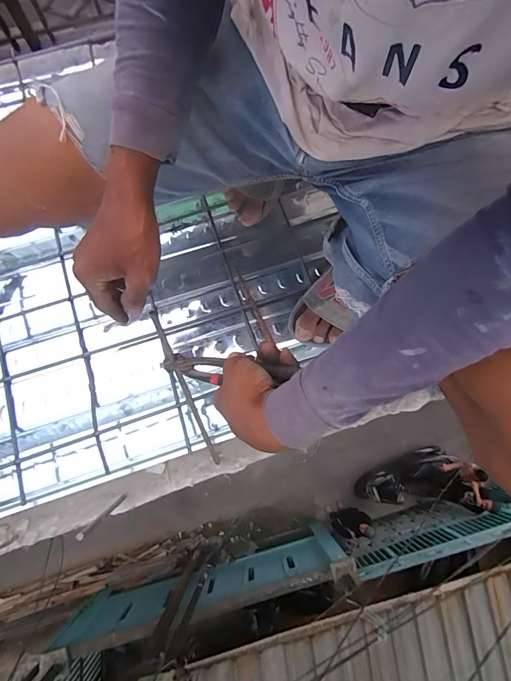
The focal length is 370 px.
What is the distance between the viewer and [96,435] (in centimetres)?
57.7

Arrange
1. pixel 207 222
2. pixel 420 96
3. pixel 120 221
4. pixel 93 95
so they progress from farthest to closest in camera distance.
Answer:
pixel 207 222, pixel 93 95, pixel 120 221, pixel 420 96

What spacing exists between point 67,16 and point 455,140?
2524 millimetres

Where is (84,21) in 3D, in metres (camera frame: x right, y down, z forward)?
(-0.934, -1.739, 2.007)

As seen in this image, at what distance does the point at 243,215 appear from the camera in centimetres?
66.6

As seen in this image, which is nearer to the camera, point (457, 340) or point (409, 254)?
point (457, 340)

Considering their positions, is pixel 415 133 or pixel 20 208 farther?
pixel 20 208

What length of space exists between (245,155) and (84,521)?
0.617 m

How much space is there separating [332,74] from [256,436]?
293 millimetres

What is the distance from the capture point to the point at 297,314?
62.1 cm

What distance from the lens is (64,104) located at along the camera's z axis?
0.403 meters

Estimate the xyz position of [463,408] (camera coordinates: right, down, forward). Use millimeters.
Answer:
(172, 56, 304)

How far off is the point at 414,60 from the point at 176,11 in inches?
8.49

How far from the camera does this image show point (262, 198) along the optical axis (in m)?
0.661

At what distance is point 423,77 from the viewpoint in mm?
236

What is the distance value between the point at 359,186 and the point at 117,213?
264 mm

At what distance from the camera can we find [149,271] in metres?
0.373

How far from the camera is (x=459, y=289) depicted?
0.762 ft

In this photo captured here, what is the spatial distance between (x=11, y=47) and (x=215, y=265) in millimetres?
2269

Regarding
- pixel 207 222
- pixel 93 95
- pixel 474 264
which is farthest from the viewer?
pixel 207 222

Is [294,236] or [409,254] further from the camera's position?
[294,236]

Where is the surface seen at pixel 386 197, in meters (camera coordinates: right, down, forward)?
(0.142, -0.155, 0.398)

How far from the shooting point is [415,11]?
18.9 centimetres
